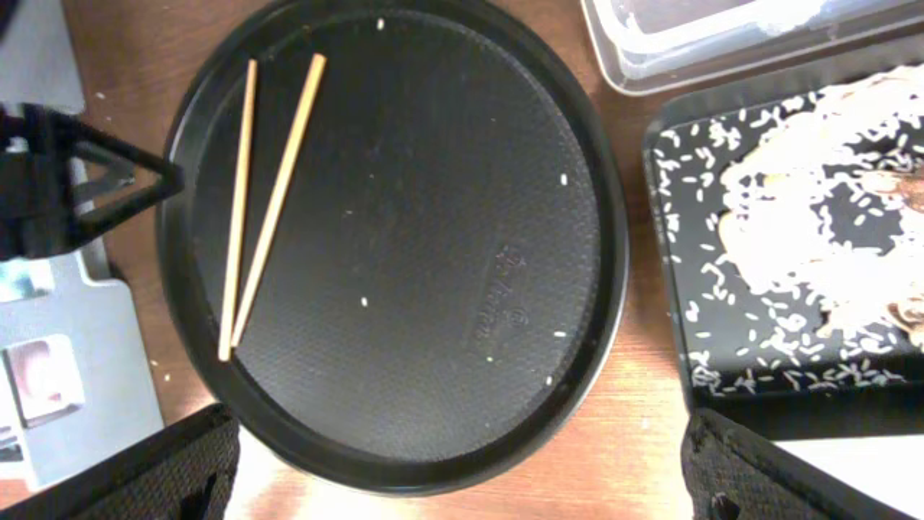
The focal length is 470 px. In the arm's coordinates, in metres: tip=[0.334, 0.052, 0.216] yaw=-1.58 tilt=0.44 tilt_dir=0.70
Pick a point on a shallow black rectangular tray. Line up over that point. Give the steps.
Shallow black rectangular tray: at (784, 412)
Spot straight below the gripper: (559, 282)
Error right in the image: about 0.129 m
Error up in the image: about -0.066 m
Image right, in the arm's axes = (cos(yaw), sin(yaw)) = (cos(-1.58), sin(-1.58)) = (-0.009, -1.000)
Image up, in the arm's axes = (-sin(yaw), cos(yaw)) = (1.000, -0.009)
Move = error right * image right + error up * image up = 0.129 * (-0.009, -1.000) + (-0.066) * (1.000, -0.009) = (-0.067, -0.128) m
Target = tip + move = (0.334, 0.052) + (-0.067, -0.128) = (0.267, -0.076) m
Length of the move = sqrt((-0.067)^2 + (-0.128)^2) = 0.144 m
Lined up to begin with (within 0.02 m)? 0.144 >= 0.02, so no
